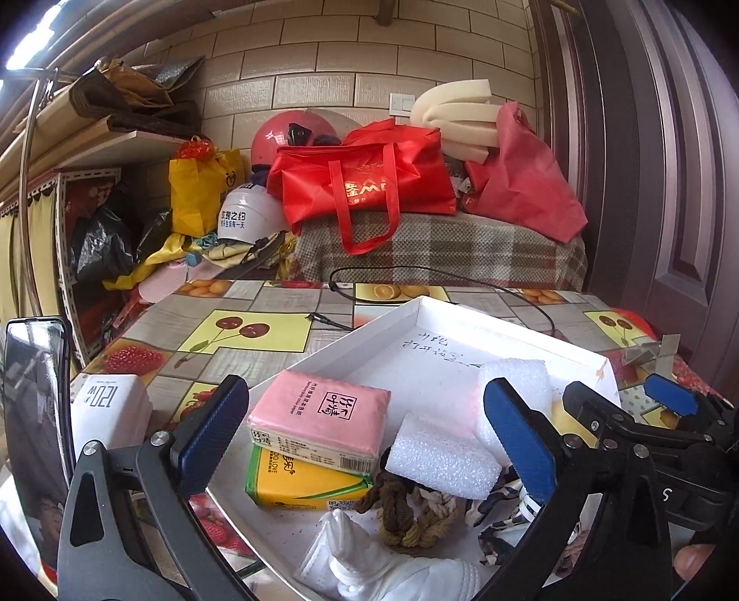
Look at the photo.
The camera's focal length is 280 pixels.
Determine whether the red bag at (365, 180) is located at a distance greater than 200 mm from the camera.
Yes
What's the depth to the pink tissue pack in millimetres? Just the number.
135
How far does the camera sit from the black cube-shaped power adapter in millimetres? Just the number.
Not in this picture
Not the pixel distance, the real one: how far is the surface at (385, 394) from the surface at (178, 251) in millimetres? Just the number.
701
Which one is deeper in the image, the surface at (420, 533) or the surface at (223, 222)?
surface at (223, 222)
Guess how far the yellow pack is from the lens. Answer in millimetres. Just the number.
126
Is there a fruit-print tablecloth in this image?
Yes
